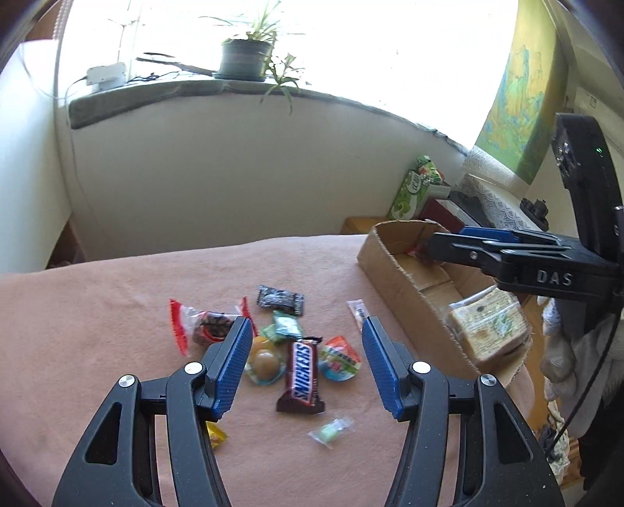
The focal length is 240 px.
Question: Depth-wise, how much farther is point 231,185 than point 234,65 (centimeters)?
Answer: 21.1 centimeters, approximately.

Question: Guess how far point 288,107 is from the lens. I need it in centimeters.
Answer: Roughly 54.0 centimeters from the viewpoint.

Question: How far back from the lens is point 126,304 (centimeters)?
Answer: Maybe 20.6 centimeters.

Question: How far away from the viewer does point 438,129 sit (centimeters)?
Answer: Its depth is about 75.8 centimeters.

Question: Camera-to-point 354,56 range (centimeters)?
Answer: The depth is 106.9 centimeters.

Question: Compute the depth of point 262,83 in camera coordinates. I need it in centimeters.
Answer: 47.0 centimeters or so.

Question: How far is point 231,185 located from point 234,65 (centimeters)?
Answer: Roughly 34.4 centimeters in a straight line.

